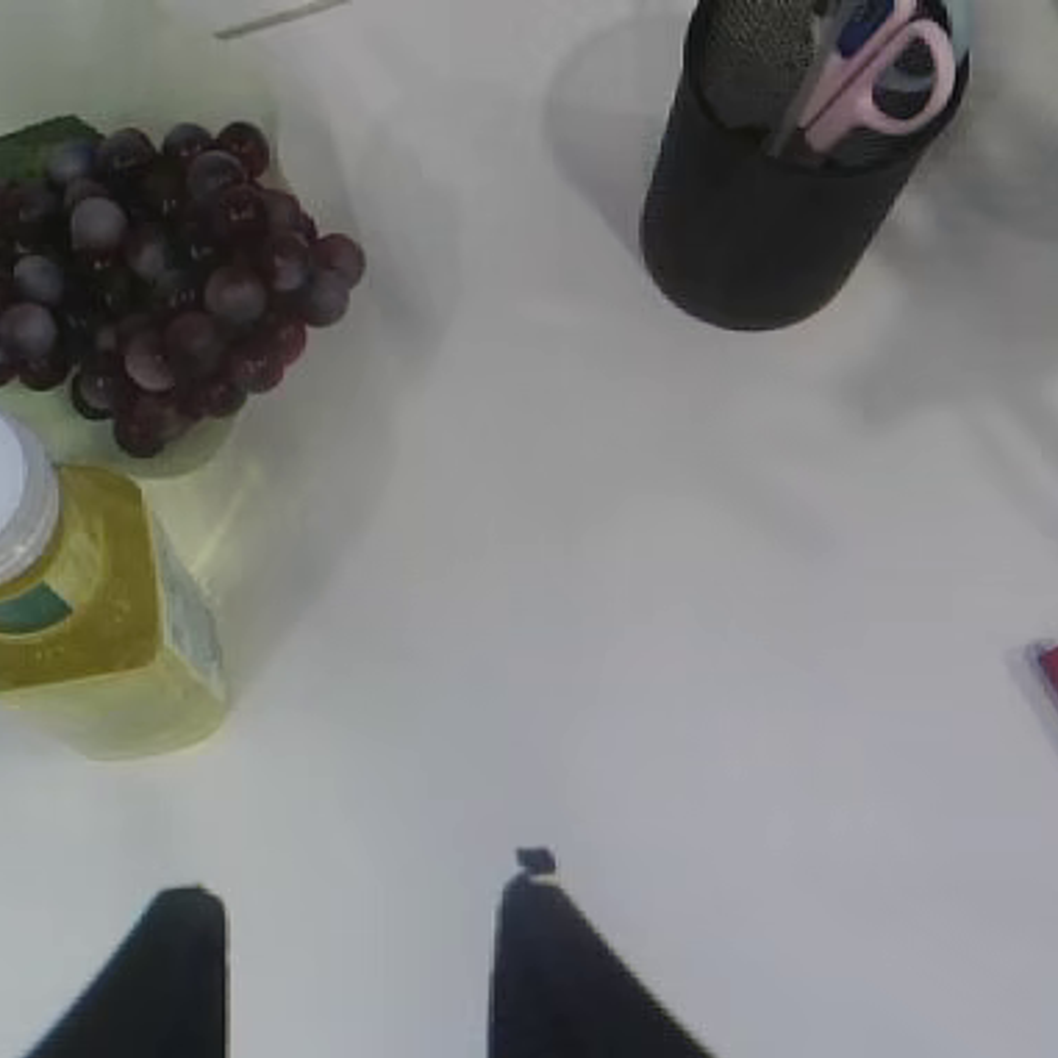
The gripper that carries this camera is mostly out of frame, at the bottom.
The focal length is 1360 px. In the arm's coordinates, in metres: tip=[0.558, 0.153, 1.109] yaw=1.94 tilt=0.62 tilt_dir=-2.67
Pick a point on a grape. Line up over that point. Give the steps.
Grape: at (134, 276)
Going straight down, the gripper lands at: (416, 987)
Offset right in the picture ≈ -0.091 m
Offset up in the picture ≈ 0.226 m
Picture right, in the arm's axes = (cos(yaw), sin(yaw)) = (cos(1.94), sin(1.94)) = (-0.361, 0.933)
Picture up, in the arm's axes = (-sin(yaw), cos(yaw)) = (-0.933, -0.361)
Move = offset right × picture right + offset up × picture up = -0.091 × (-0.361, 0.933) + 0.226 × (-0.933, -0.361) = (-0.178, -0.166) m
Target = tip + move = (0.558, 0.153) + (-0.178, -0.166) = (0.380, -0.013) m
Distance to move = √((-0.178)² + (-0.166)²) = 0.243 m
Lined up before the move (within 0.02 m)? 0.243 ≥ 0.02, so no
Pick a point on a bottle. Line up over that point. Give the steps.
Bottle: at (81, 612)
Going straight down, the gripper lands at: (416, 987)
Offset right in the picture ≈ -0.081 m
Offset up in the picture ≈ 0.092 m
Picture right, in the arm's axes = (cos(yaw), sin(yaw)) = (cos(1.94), sin(1.94)) = (-0.361, 0.933)
Picture up, in the arm's axes = (-sin(yaw), cos(yaw)) = (-0.933, -0.361)
Move = offset right × picture right + offset up × picture up = -0.081 × (-0.361, 0.933) + 0.092 × (-0.933, -0.361) = (-0.057, -0.109) m
Target = tip + move = (0.558, 0.153) + (-0.057, -0.109) = (0.501, 0.044) m
Distance to move = √((-0.057)² + (-0.109)²) = 0.123 m
Lined up before the move (within 0.02 m)? 0.123 ≥ 0.02, so no
